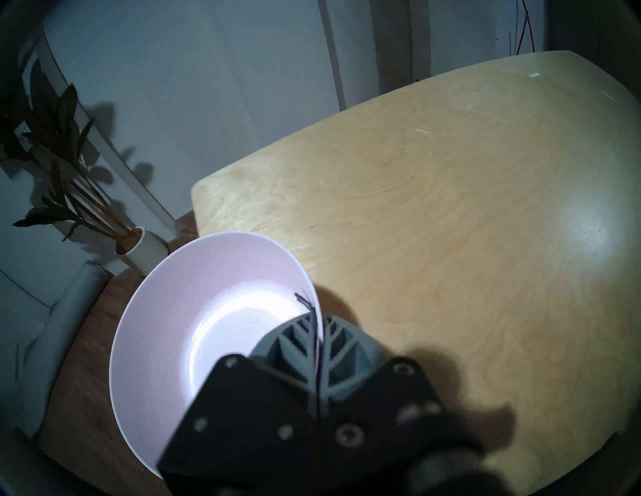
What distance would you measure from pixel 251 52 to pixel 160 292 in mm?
1344

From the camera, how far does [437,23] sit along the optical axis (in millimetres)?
1316

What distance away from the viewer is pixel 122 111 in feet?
3.52

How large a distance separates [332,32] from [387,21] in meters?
0.43

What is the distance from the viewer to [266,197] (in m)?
0.29

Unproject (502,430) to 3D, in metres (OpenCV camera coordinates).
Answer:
(0.111, 0.110, 0.116)

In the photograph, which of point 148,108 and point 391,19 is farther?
point 391,19

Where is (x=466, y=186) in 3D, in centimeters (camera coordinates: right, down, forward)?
(15.0, -6.2, 23.2)

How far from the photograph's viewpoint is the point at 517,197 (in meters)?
0.21

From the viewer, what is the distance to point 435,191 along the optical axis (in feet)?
0.77

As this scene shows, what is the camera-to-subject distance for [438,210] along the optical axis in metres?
0.22

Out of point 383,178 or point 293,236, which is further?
point 383,178

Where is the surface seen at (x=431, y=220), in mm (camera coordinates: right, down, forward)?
(104, -25, 217)

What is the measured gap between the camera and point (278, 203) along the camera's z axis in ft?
0.92

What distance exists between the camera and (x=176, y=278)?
0.17 metres

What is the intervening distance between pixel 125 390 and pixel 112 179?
1432mm

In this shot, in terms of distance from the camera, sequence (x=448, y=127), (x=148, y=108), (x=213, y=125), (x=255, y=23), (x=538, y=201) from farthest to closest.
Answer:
(x=213, y=125)
(x=148, y=108)
(x=255, y=23)
(x=448, y=127)
(x=538, y=201)

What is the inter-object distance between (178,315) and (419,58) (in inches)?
85.18

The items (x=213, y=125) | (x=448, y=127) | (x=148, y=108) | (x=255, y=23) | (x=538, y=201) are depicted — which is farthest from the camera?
(x=213, y=125)

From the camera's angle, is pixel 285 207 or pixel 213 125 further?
pixel 213 125

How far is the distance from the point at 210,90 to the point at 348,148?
4.386ft

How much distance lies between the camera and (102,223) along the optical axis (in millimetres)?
1106

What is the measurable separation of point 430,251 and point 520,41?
339.6 centimetres
